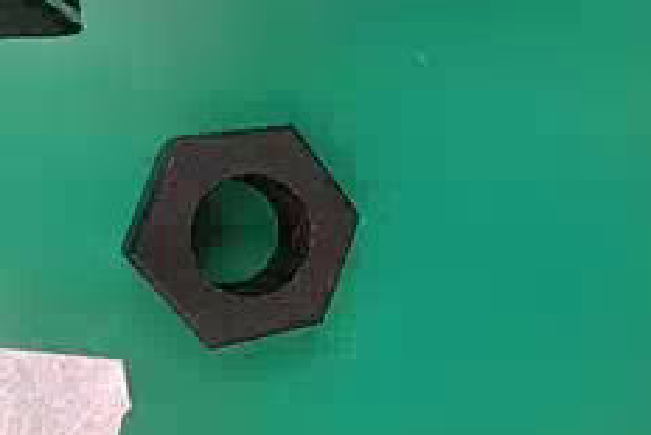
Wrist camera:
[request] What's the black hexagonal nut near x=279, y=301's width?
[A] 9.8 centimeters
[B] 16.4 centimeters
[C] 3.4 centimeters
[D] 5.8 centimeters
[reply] A
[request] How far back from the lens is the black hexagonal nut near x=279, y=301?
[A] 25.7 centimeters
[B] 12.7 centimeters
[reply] A
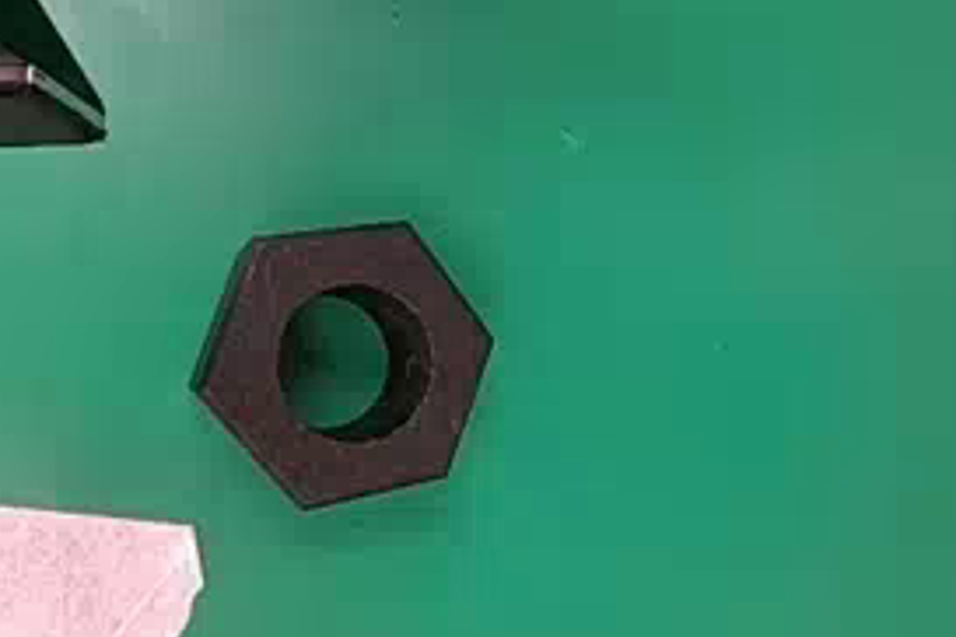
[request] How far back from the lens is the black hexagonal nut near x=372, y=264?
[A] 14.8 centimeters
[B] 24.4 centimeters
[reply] B
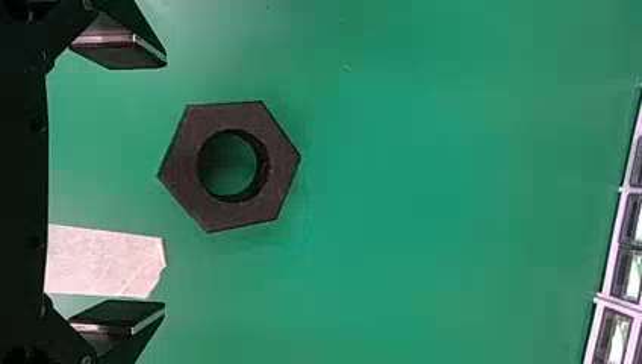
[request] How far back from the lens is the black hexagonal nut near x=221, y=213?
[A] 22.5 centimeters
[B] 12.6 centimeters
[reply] A
